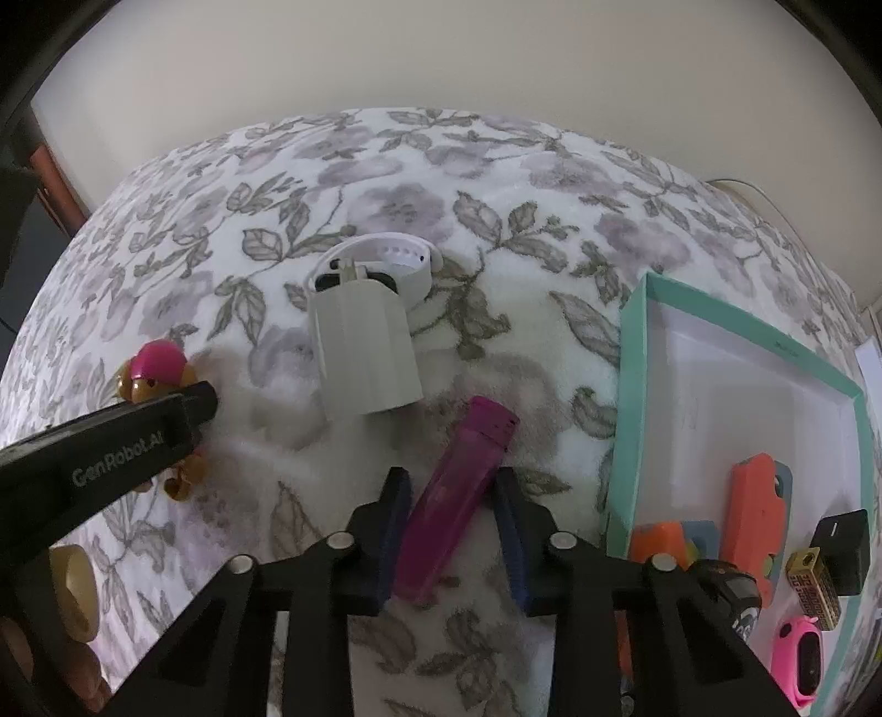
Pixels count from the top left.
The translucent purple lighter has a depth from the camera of 11.3 centimetres.
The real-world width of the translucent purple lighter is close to 1.9 centimetres.
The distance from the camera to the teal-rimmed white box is 13.4 centimetres.
